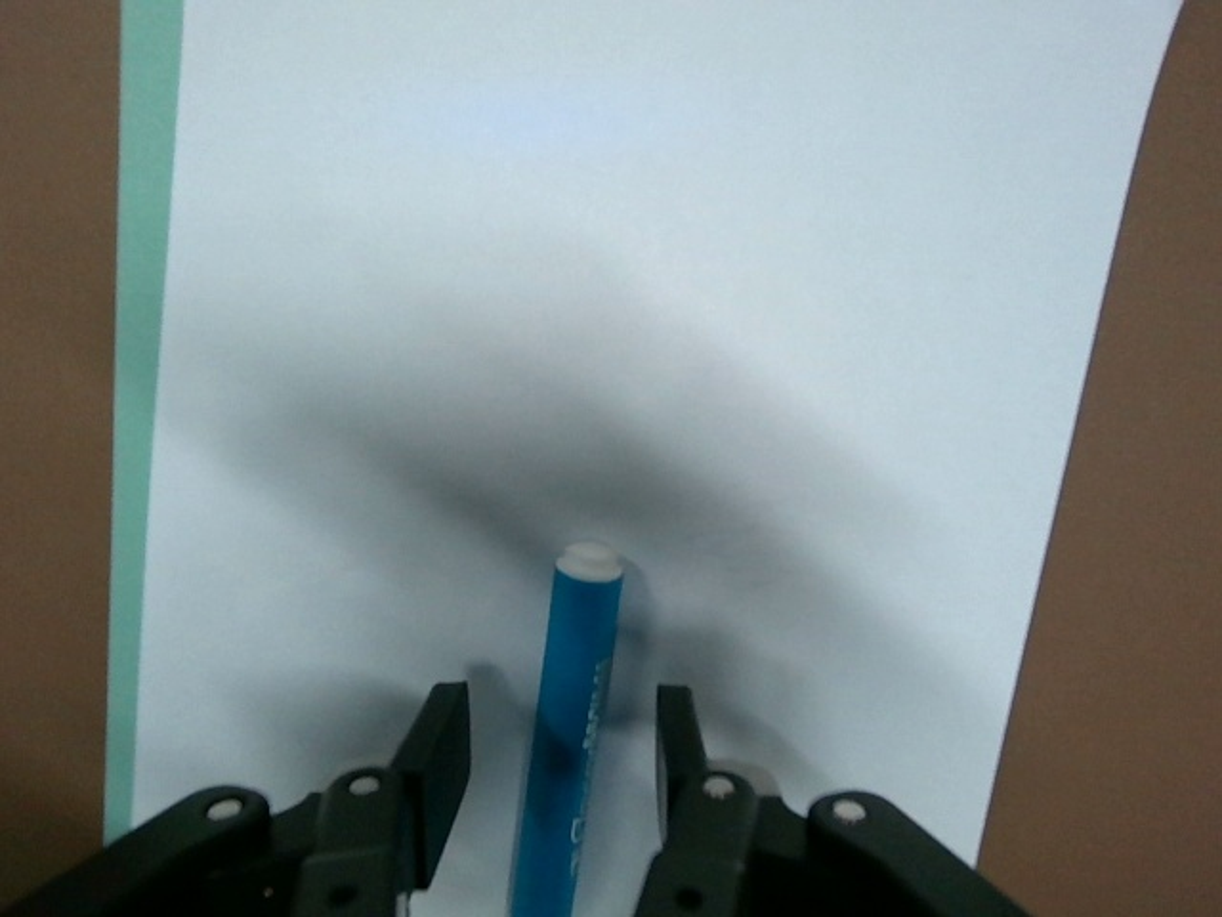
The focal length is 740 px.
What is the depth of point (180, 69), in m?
0.16
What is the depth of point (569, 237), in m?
0.17
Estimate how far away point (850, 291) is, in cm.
16.7
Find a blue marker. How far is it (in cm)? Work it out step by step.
Location: (571, 707)
Edge pixels: (536, 729), (596, 737)
Size in pixels = √((596 - 536)² + (737 - 729)²) = 61 px
Physical size ≈ 1.4 cm
Depth = focal length × physical size / size in pixels = 740 × 1.4 / 61 = 17.0 cm
